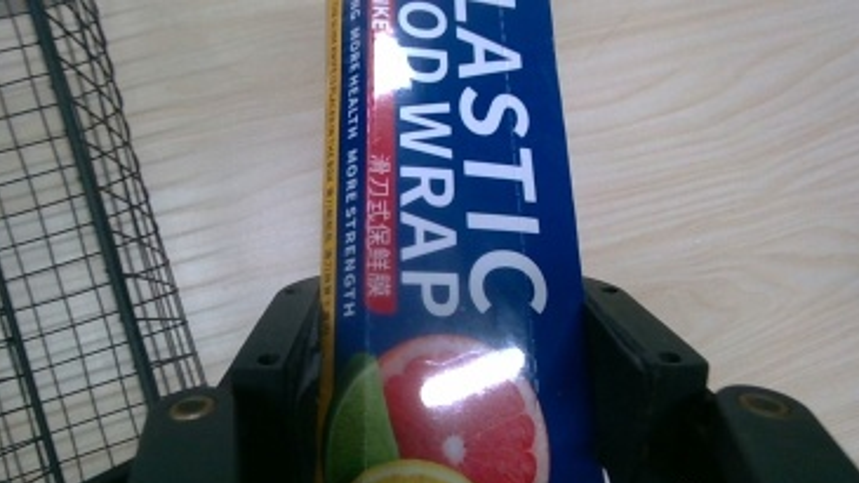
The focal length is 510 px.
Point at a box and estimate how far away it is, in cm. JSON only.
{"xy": [457, 477], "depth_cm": 7.4}
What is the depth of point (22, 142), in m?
0.24
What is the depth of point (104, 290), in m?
0.24
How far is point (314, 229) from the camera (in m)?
0.26
